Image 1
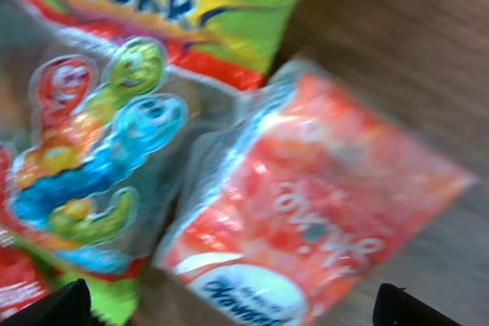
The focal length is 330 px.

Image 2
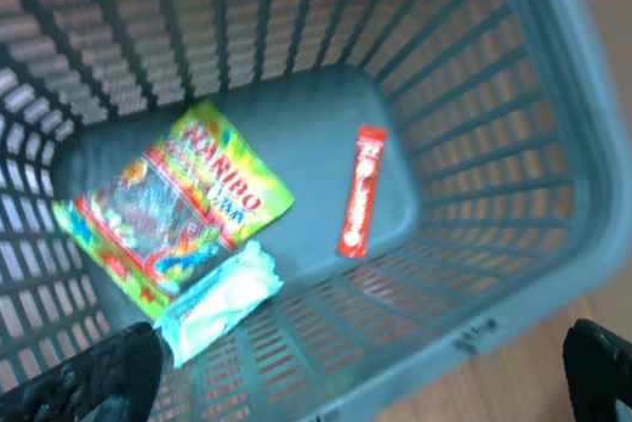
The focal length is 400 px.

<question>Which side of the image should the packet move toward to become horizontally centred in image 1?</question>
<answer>left</answer>
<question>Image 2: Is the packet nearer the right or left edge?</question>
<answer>left</answer>
